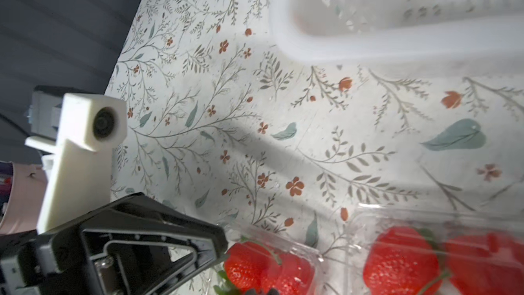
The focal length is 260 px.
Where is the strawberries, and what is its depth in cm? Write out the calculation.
Location: (401, 265)
Edges: (363, 279), (435, 252)
Span in pixels = √((435 - 363)² + (279 - 252)²) = 77 px
Actual span ≈ 4.1 cm
Distance = focal length × actual span / span in pixels = 260 × 4.1 / 77 = 13.8 cm
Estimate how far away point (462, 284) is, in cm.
13.5
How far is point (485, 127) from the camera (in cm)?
16.7
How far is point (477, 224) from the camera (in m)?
0.159
